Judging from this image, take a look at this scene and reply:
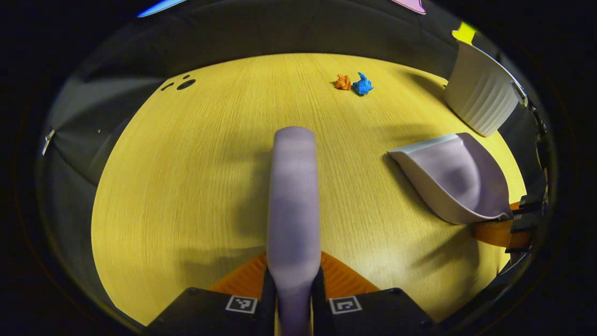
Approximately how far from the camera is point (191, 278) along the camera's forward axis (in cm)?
11.0

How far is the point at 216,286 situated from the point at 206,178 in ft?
0.45

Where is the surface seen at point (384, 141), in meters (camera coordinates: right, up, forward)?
(0.117, 0.042, 0.211)

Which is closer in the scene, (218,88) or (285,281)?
(285,281)

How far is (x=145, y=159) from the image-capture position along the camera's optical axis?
7.49 inches

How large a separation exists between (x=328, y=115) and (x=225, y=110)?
6.30 inches

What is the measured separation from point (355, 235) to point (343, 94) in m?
0.25

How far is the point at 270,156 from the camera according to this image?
7.61 inches

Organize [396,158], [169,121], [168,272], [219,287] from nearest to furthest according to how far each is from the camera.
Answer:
[219,287] < [168,272] < [396,158] < [169,121]

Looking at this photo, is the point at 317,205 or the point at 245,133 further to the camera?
the point at 245,133

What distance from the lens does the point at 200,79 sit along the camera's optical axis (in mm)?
328

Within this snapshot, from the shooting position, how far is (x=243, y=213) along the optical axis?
155 millimetres

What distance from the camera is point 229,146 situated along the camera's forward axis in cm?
20.2

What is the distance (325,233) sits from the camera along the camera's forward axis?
0.477ft

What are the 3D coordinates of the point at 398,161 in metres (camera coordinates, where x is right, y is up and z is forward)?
(0.123, 0.011, 0.185)

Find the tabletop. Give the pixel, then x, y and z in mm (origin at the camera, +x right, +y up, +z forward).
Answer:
(189, 170), at (-133, -1, 181)

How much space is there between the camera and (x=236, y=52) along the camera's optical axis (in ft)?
1.20

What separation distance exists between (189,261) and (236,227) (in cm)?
6.9
